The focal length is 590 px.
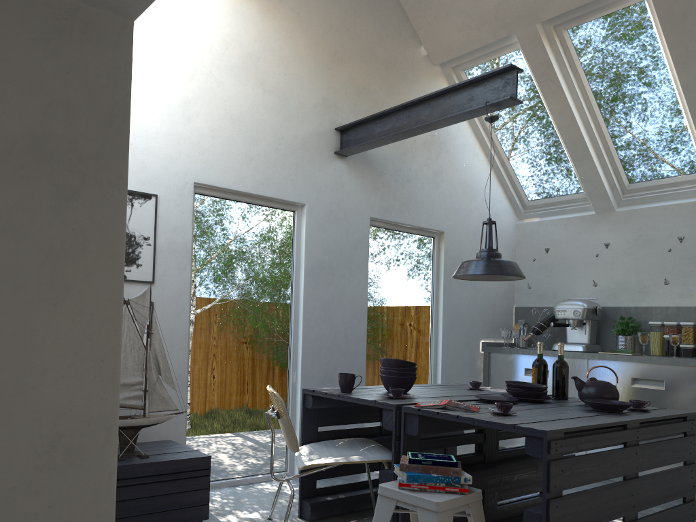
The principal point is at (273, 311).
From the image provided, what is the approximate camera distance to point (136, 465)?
10.3ft

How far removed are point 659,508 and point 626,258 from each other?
228 cm

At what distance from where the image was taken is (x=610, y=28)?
4577 mm

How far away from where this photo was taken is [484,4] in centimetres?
484

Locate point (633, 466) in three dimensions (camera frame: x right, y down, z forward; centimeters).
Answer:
(168, 73, 279)

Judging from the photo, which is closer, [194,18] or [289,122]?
[194,18]

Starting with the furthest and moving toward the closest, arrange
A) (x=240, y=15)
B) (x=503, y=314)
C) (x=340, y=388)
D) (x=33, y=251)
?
(x=503, y=314) → (x=240, y=15) → (x=340, y=388) → (x=33, y=251)

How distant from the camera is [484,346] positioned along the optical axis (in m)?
5.89

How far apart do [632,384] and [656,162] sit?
1936 millimetres

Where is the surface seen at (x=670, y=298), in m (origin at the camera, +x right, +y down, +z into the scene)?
(3.39, -0.12, 5.09)

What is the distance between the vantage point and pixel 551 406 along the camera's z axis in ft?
10.6

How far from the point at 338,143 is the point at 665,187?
9.60 feet

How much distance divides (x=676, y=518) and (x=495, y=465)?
0.90 meters

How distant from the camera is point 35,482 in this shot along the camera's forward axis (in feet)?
5.69

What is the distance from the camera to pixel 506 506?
11.5 feet

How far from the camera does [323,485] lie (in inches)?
174

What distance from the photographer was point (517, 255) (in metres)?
6.27

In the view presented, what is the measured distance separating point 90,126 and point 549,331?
5.33m

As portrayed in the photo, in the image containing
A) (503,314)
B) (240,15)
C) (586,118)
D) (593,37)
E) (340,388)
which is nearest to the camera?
(340,388)

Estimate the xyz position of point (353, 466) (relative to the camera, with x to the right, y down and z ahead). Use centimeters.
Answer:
(51, 102, 390)

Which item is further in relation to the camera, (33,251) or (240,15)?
(240,15)

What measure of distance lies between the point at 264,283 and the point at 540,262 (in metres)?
3.21

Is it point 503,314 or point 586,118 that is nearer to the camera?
point 586,118
